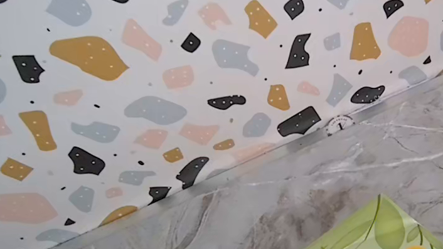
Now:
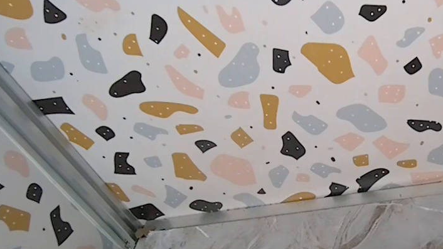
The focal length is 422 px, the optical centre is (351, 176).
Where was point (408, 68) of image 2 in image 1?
[186, 46]
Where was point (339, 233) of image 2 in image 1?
[168, 237]
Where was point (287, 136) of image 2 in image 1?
[75, 152]
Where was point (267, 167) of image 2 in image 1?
[65, 193]
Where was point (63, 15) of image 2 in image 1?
out of view
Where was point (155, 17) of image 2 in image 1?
out of view
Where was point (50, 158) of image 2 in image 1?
out of view
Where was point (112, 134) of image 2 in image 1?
out of view
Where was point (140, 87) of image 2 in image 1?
out of view
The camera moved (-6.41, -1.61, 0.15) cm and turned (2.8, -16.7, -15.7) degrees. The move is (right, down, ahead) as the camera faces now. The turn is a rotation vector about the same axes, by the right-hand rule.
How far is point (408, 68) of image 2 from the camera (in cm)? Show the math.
Same point in image 1: (186, 46)
Lens distortion: small, but non-square pixels can throw off triangulation
Depth by eye ≈ 46.4 cm
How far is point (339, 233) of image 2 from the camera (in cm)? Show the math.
Same point in image 1: (168, 237)
Lens distortion: small
Corrected for the turn = (168, 237) rotated by (-2.8, 16.7, 15.7) degrees = (288, 220)
Parallax in x = 288 - 339 = -51 px
Pixels from centre = 288 - 351 = -63 px
Depth = (focal length * move right - pixels from centre * move ahead) / parallax = (422 * (-6.41) - (-63) * 0.15) / (-51) = (-2705.02 - (-9.45)) / (-51) = -2695.57 / (-51) = 52.9 cm
